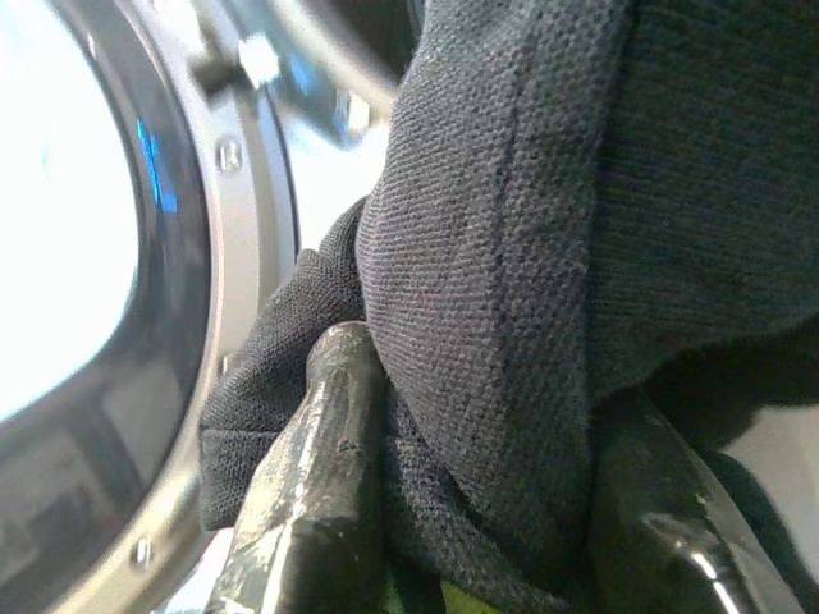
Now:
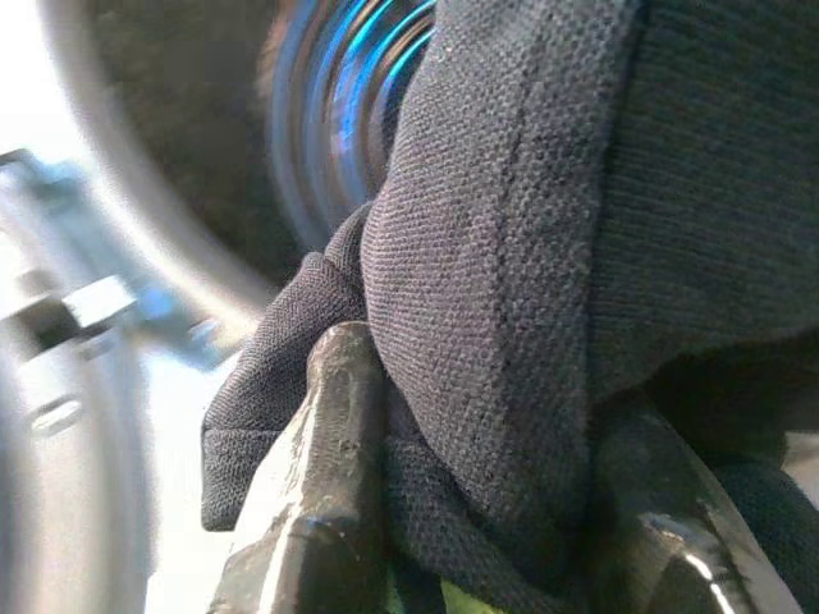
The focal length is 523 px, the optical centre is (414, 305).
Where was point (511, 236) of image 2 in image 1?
moved
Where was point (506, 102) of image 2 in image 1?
moved
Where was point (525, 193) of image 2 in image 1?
moved
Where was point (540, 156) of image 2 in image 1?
moved
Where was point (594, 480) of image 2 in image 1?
on the gripper
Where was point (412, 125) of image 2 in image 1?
moved
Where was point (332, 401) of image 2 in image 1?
on the gripper
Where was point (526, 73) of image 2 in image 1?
moved
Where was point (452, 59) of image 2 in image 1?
moved
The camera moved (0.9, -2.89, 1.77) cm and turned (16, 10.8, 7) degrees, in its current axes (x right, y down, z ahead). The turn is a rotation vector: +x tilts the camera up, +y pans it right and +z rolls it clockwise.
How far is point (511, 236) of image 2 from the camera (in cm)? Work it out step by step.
Same point in image 1: it moved, so can't triangulate
Depth by eye ≈ 5.6 cm
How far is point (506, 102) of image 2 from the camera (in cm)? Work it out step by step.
Same point in image 1: it moved, so can't triangulate
Depth by eye ≈ 5.6 cm
